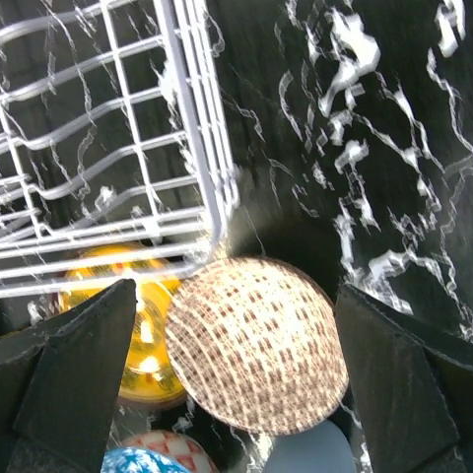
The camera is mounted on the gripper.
The blue patterned bowl seen at (146, 458) is, relative to the gripper in this image, on the left.
In this shot, the vertical image direction of the yellow patterned plate seen at (150, 383) with respect to the blue patterned bowl seen at (146, 458) is up.
Compared with the yellow patterned plate seen at (150, 383), the jaws are further to the right in the image.
